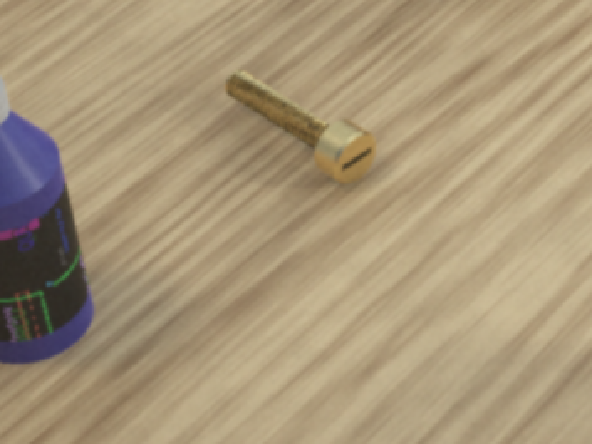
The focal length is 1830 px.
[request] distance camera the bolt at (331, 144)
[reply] The bolt at (331, 144) appears at a camera distance of 0.94 m.
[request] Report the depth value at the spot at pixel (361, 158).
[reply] From the look of it, the spot at pixel (361, 158) is 0.95 m from the camera.
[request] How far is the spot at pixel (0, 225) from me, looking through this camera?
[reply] The distance between the lens and the spot at pixel (0, 225) is 0.82 m.
